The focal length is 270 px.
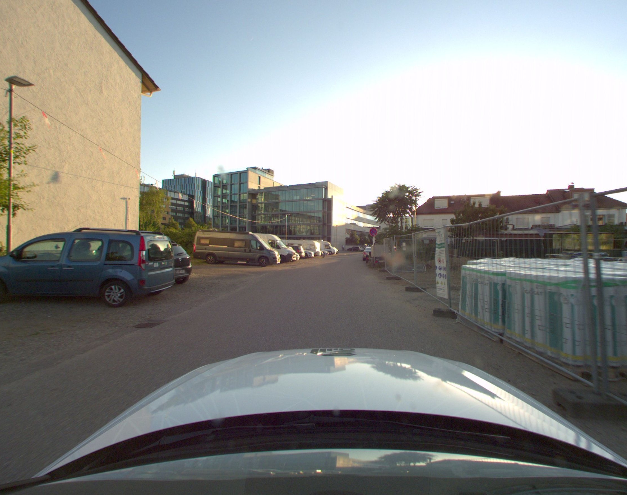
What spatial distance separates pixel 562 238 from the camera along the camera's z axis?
1591 cm

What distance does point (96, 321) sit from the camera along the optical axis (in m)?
5.71

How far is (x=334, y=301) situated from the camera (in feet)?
24.4

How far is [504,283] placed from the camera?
408 centimetres

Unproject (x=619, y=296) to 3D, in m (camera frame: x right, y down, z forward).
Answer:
(3.53, 0.56, 2.93)

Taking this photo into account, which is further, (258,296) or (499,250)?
(499,250)

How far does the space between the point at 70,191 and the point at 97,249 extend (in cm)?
744

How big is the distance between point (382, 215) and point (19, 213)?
60.9 ft

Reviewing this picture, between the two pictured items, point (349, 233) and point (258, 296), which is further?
point (349, 233)

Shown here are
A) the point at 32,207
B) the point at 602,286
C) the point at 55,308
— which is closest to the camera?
the point at 602,286

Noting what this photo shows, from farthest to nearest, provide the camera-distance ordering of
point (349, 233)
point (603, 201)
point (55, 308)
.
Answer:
point (349, 233) > point (603, 201) > point (55, 308)

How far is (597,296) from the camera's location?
291 centimetres

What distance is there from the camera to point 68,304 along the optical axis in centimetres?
690

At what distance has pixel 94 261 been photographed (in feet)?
22.2

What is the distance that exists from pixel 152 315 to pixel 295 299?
346cm

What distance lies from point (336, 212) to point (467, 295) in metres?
72.4

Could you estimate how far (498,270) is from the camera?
14.0 ft

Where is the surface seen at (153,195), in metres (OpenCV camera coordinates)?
(-16.69, -5.45, 29.60)

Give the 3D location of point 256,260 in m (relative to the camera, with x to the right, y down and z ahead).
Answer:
(-4.16, 0.95, 20.50)

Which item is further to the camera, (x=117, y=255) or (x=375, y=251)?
(x=375, y=251)

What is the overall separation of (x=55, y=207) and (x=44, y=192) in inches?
24.0

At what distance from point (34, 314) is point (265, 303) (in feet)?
15.3

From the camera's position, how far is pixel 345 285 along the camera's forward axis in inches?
407
